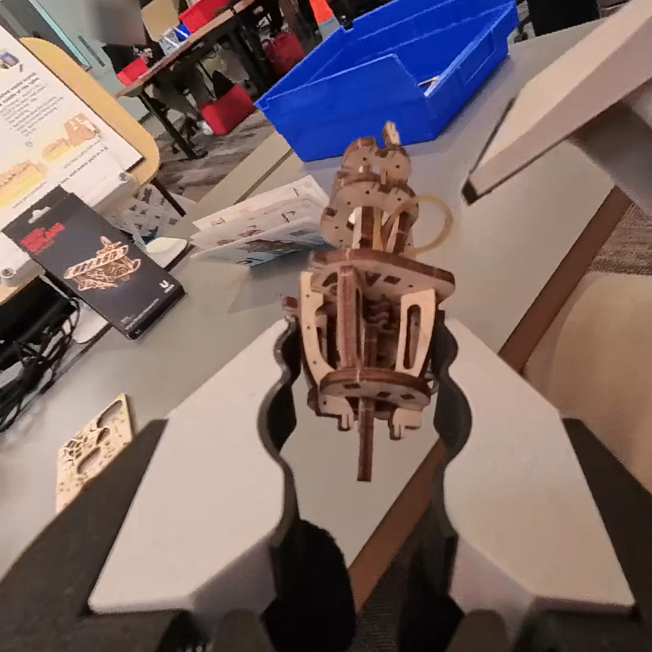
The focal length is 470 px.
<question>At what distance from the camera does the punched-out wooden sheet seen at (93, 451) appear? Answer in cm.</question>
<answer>47.8</answer>
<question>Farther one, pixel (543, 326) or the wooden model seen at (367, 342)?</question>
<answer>pixel (543, 326)</answer>
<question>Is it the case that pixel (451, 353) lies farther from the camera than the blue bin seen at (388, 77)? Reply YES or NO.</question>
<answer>NO</answer>
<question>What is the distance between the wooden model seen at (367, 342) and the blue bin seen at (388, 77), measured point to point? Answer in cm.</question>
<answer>48.2</answer>
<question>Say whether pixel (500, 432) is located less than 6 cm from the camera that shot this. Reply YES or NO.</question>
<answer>NO</answer>
